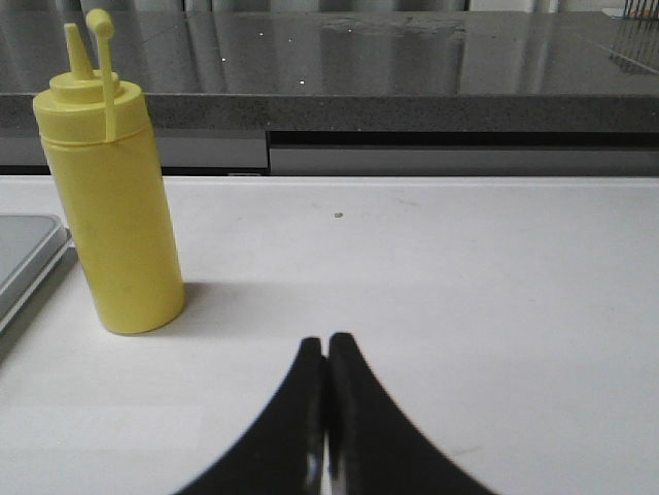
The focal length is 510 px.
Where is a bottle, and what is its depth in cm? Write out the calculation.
Location: (111, 196)
Edges: (68, 24), (148, 331)
Span in the image = sqrt((148 - 68)^2 + (331 - 24)^2) = 317 px
Real span ≈ 20.1 cm
Distance = focal length * real span / span in the image = 510 * 20.1 / 317 = 32.3 cm
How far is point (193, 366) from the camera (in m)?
0.335
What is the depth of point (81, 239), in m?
0.321
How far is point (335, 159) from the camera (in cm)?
58.8
